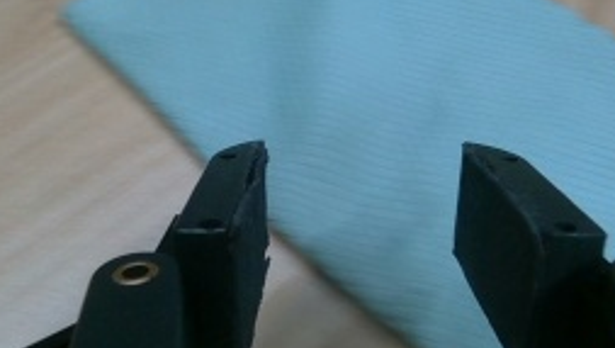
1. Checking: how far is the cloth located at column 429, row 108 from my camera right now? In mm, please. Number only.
153
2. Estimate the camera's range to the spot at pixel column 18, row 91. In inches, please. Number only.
5.9
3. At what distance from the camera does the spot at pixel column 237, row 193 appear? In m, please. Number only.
0.081
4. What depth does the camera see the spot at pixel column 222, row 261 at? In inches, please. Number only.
2.8
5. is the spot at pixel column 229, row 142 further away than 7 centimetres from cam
yes
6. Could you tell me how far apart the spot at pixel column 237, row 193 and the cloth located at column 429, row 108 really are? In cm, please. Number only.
8.9
